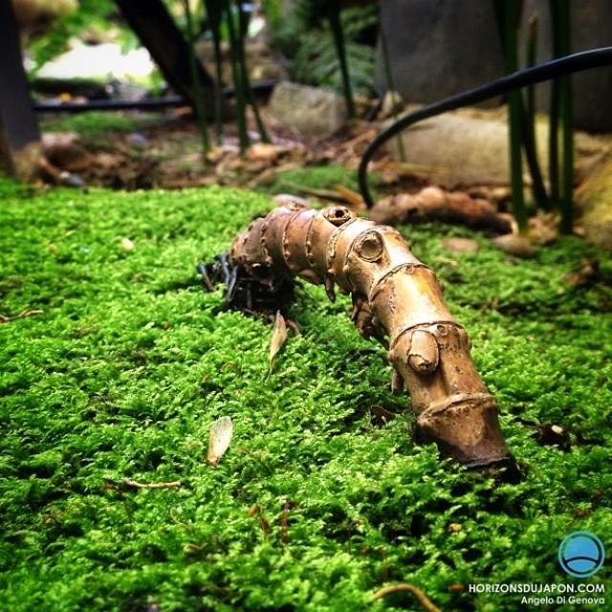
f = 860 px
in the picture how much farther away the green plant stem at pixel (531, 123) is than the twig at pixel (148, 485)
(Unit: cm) 23.9 cm.
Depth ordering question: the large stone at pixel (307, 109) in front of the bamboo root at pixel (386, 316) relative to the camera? No.
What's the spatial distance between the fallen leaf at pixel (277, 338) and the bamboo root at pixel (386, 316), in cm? 6.4 cm.
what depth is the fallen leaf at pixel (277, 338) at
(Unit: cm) 36.2 cm.
